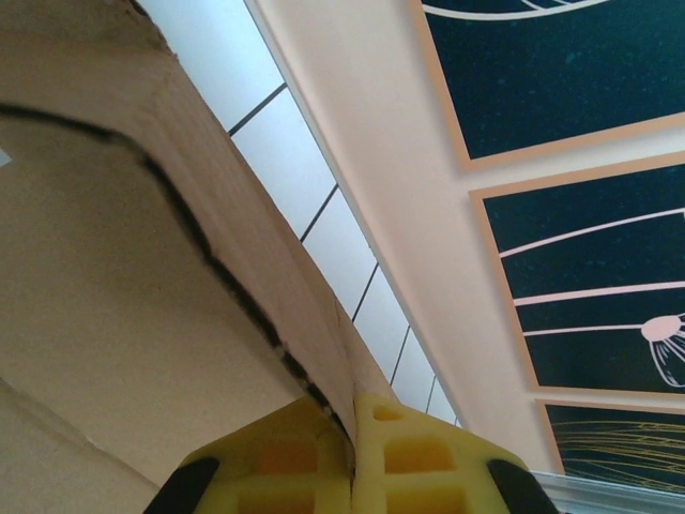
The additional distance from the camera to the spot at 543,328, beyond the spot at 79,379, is 29.3 centimetres.
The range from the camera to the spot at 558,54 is 30.2 centimetres.
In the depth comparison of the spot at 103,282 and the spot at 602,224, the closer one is the spot at 103,282.
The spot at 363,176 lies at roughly 42.5 centimetres from the camera.
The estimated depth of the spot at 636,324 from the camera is 44.1 centimetres.
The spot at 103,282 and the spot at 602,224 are 39.4 centimetres apart.
